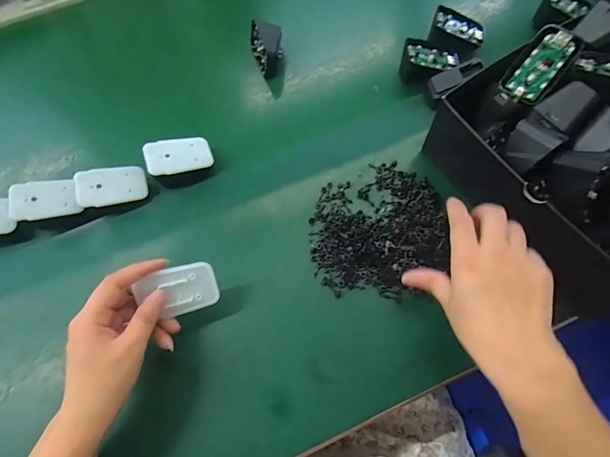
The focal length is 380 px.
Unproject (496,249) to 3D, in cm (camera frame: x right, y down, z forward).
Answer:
(14.8, 1.6, 29.0)

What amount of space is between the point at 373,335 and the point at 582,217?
8.46 inches

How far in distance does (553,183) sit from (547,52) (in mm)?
135

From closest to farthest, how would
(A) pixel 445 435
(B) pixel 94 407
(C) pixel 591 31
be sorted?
(B) pixel 94 407, (C) pixel 591 31, (A) pixel 445 435

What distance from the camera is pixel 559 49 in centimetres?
35.7

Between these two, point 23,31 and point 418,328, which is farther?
point 23,31

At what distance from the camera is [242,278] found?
38.2 cm

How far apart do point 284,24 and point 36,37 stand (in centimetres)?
41.6

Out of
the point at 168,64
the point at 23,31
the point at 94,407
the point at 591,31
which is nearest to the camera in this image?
the point at 94,407

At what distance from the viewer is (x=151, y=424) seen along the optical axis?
0.34 m

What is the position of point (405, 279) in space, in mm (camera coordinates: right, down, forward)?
(91, 46, 340)

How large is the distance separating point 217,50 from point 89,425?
2.433 ft

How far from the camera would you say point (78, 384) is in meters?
0.27

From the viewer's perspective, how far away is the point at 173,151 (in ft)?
1.36

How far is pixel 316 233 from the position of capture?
0.40m

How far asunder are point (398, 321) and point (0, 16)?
700mm

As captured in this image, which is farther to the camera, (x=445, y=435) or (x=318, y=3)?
(x=318, y=3)

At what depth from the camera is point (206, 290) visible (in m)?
0.34

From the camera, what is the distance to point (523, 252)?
0.962 feet

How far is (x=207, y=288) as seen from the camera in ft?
1.12

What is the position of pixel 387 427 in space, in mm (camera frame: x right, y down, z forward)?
(97, 234, 442)

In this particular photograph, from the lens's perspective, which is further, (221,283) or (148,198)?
(148,198)

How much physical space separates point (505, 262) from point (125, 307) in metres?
0.31
